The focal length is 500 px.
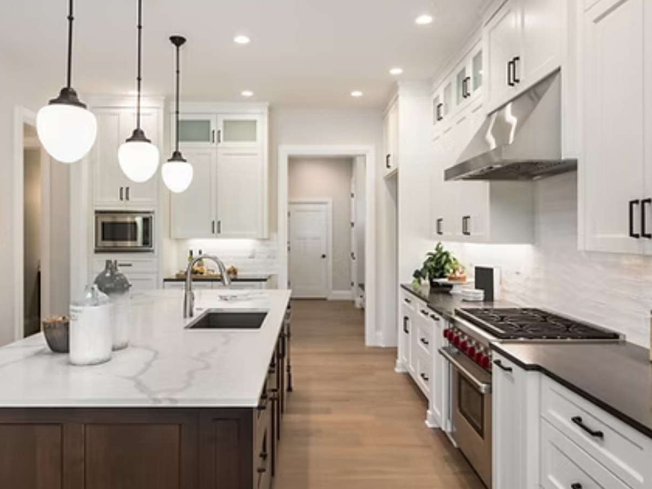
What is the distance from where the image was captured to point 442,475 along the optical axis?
2.83 metres

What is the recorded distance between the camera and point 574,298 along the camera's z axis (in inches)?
106

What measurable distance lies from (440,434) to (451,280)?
128 centimetres

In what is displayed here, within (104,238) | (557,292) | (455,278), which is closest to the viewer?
(557,292)

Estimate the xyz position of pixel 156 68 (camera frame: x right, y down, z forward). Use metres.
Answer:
(-1.52, -1.58, 4.47)

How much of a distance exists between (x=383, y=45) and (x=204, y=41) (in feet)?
4.55

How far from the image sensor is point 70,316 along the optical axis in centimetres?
186

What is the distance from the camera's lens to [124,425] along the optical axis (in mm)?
1543

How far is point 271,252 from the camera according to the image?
6008mm

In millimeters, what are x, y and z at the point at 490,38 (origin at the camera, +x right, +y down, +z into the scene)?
(1051, -1318, 3205)

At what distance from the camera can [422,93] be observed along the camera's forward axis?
15.9ft

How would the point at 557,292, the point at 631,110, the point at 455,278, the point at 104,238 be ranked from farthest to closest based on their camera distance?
the point at 104,238, the point at 455,278, the point at 557,292, the point at 631,110

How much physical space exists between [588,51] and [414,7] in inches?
59.3

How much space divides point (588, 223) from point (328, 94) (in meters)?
3.73

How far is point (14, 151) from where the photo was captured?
14.1 feet

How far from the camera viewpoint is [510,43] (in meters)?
2.88

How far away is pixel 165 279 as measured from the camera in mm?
5353

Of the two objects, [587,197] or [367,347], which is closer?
[587,197]

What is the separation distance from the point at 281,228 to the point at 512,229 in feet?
10.7

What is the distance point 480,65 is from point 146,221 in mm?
3680

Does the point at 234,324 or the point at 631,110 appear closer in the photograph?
the point at 631,110

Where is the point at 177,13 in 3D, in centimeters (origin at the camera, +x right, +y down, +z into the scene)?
(-99, -154, 333)

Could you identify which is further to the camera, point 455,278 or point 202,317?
point 455,278
